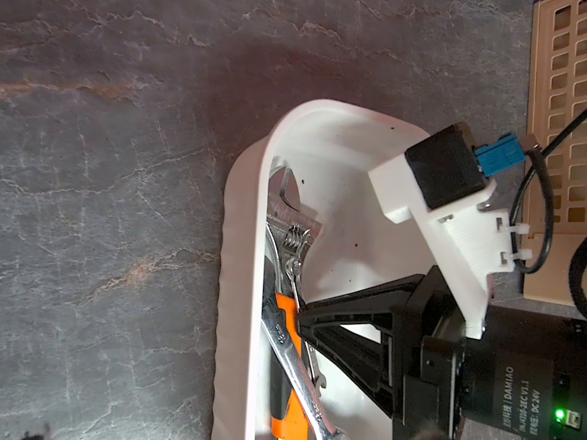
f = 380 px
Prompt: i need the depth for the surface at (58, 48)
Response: about 19.1 cm

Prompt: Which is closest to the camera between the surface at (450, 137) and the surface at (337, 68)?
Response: the surface at (450, 137)

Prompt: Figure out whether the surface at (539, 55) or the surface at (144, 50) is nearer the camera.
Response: the surface at (144, 50)

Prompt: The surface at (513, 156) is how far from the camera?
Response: about 19.7 cm

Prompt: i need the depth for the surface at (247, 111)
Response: about 26.3 cm

